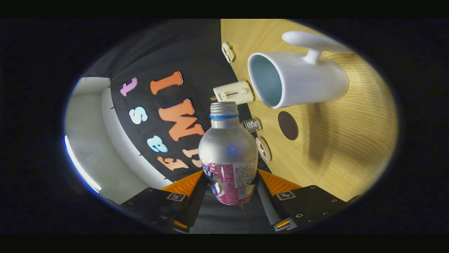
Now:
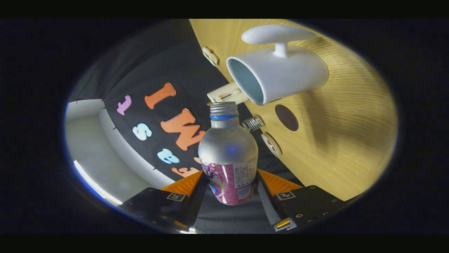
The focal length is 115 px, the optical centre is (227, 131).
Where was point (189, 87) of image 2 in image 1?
[197, 79]
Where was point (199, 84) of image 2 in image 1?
[207, 78]
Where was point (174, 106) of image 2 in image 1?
[177, 95]
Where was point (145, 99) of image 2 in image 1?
[150, 84]
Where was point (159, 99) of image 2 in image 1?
[164, 86]
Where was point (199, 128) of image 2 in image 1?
[196, 120]
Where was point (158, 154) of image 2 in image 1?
[148, 140]
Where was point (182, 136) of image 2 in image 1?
[177, 126]
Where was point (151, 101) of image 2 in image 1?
[156, 86]
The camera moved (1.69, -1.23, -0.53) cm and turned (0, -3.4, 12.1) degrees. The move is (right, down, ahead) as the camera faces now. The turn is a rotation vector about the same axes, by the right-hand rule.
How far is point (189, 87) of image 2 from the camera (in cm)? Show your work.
Match in image 1: (197, 79)
Lens distortion: too large to triangulate
Estimated depth ≈ 76.8 cm
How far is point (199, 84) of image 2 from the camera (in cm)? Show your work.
Match in image 1: (207, 78)
Lens distortion: too large to triangulate
Estimated depth ≈ 77.1 cm
